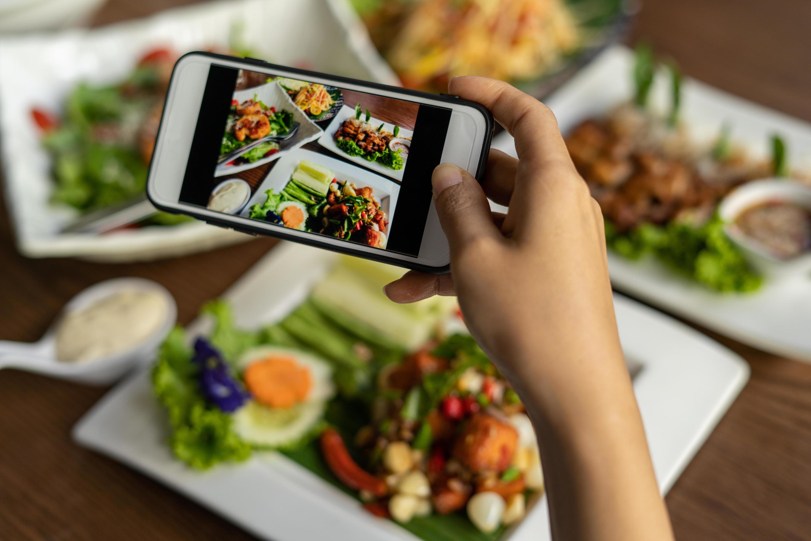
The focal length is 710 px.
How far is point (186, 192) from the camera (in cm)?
31.2
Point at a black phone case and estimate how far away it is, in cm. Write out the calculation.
Position in the image: (344, 80)
Edge pixels: (149, 168), (485, 165)
Size in pixels = √((485 − 149)² + (168 − 165)²) = 336 px
Physical size ≈ 13.8 cm
Distance = focal length × physical size / size in pixels = 710 × 13.8 / 336 = 29.2 cm
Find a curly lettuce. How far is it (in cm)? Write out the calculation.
Position in the image: (690, 253)
Edge pixels: (606, 227), (762, 277)
Size in pixels = √((762 − 606)² + (277 − 227)²) = 164 px
Physical size ≈ 11.1 cm
Distance = focal length × physical size / size in pixels = 710 × 11.1 / 164 = 48.1 cm
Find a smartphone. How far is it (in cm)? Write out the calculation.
Position in the image: (312, 156)
Edge pixels: (159, 132), (480, 176)
Size in pixels = √((480 − 159)² + (176 − 132)²) = 324 px
Physical size ≈ 13.8 cm
Distance = focal length × physical size / size in pixels = 710 × 13.8 / 324 = 30.2 cm
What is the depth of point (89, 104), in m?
0.573
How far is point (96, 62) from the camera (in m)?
0.595
